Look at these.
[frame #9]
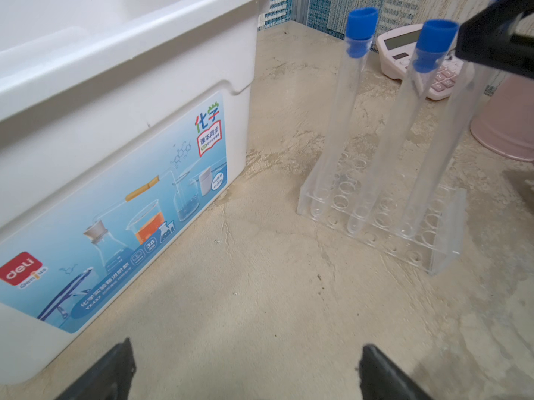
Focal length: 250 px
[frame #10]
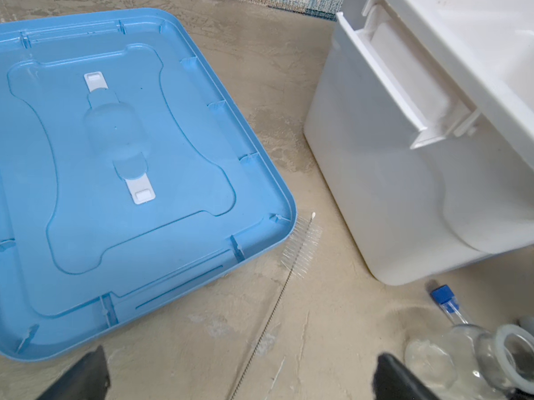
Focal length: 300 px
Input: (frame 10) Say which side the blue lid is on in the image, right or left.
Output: left
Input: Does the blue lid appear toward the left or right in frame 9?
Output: right
